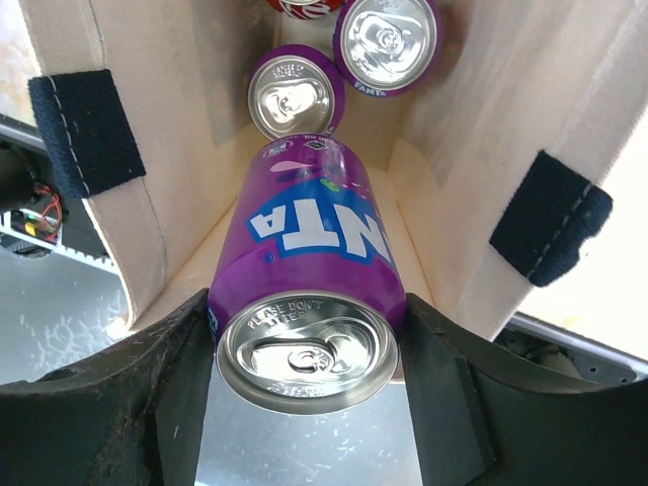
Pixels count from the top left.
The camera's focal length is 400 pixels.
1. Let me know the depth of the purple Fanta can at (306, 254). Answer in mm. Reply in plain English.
The purple Fanta can at (306, 254) is at a depth of 111 millimetres.
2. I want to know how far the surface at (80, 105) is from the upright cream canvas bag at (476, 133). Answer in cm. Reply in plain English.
Going straight from the surface at (80, 105) to the upright cream canvas bag at (476, 133) covers 19.0 centimetres.
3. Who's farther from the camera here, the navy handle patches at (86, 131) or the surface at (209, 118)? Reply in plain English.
Of the navy handle patches at (86, 131) and the surface at (209, 118), the one with the larger depth is the surface at (209, 118).
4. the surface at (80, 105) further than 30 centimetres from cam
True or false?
False
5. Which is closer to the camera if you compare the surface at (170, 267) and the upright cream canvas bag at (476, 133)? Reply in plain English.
Between the upright cream canvas bag at (476, 133) and the surface at (170, 267), the nearer to the camera turns out to be the surface at (170, 267).
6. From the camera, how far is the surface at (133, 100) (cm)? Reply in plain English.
The surface at (133, 100) sits 15.3 centimetres from the camera.
